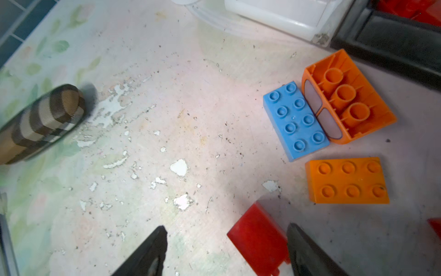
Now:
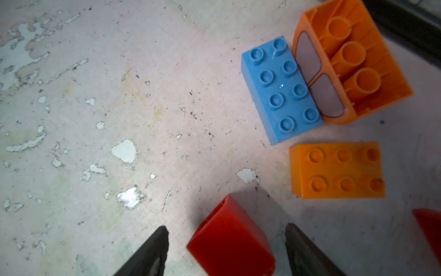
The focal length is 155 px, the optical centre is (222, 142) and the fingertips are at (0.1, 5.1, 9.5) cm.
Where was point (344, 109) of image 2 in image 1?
[342, 133]
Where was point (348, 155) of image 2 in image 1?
[352, 167]
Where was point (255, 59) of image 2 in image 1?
[272, 100]
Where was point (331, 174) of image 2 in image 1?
[338, 183]
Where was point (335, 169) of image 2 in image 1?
[342, 179]
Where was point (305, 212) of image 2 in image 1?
[322, 217]
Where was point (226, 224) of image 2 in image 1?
[254, 225]
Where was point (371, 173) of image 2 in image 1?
[373, 182]
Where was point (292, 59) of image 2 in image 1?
[301, 97]
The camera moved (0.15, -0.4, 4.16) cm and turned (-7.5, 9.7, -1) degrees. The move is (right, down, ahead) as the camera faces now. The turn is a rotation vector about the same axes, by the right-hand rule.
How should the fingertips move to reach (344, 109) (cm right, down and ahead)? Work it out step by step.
Same point in image 1: (342, 133)
Lens distortion: small
Corrected for the turn = (342, 133) rotated by (7.5, -9.7, 1) degrees = (306, 116)
Parallax in x = 306 - 344 = -38 px
Pixels from centre = 306 - 222 = 84 px
Depth = (focal length · move right - pixels from centre · move ahead) / parallax = (155 · 0.15 - 84 · 4.16) / (-38) = (23.25 - 349.44) / (-38) = -326.19 / (-38) = 8.6 cm
Right of the camera = (x - centre x) · depth / focal length = (344 - 222) · 8.6 / 155 = 6.8 cm
Down from the camera = (y - centre y) · depth / focal length = (109 - 142) · 8.6 / 155 = -1.8 cm
From the fingertips = (right, down, depth) - fingertips = (6.8, -1.8, 8.6) - (0.1, 5.1, 9.5) = (6.7, -6.9, -0.9) cm
Between the fingers? no
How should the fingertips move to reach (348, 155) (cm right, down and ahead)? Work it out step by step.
Same point in image 1: (352, 167)
Lens distortion: small
Corrected for the turn = (352, 167) rotated by (7.5, -9.7, 1) degrees = (311, 147)
Parallax in x = 311 - 348 = -37 px
Pixels from centre = 311 - 222 = 89 px
Depth = (focal length · move right - pixels from centre · move ahead) / parallax = (155 · 0.15 - 89 · 4.16) / (-37) = (23.25 - 370.24) / (-37) = -346.99 / (-37) = 9.4 cm
Right of the camera = (x - centre x) · depth / focal length = (348 - 222) · 9.4 / 155 = 7.6 cm
Down from the camera = (y - centre y) · depth / focal length = (155 - 142) · 9.4 / 155 = 0.8 cm
From the fingertips = (right, down, depth) - fingertips = (7.6, 0.8, 9.4) - (0.1, 5.1, 9.5) = (7.5, -4.3, -0.1) cm
Between the fingers? no
